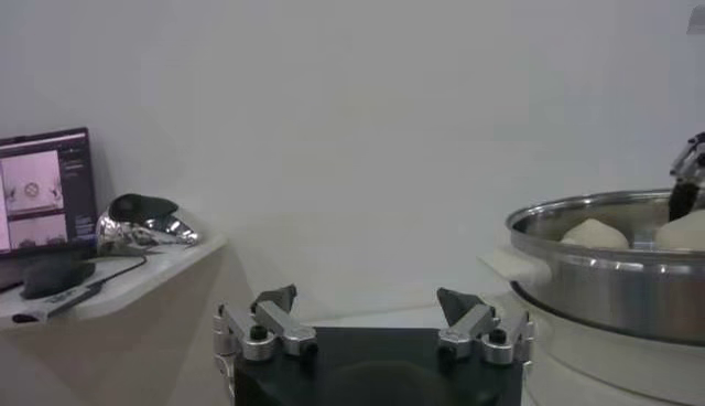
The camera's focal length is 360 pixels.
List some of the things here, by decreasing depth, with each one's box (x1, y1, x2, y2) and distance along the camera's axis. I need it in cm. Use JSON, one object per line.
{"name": "black laptop", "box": [0, 128, 97, 290], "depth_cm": 73.1}
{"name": "black computer mouse", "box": [21, 258, 95, 299], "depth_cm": 48.1}
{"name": "white steamed bun", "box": [562, 218, 630, 249], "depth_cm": 45.8}
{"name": "stainless steel steamer pot", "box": [507, 190, 705, 346], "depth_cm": 28.4}

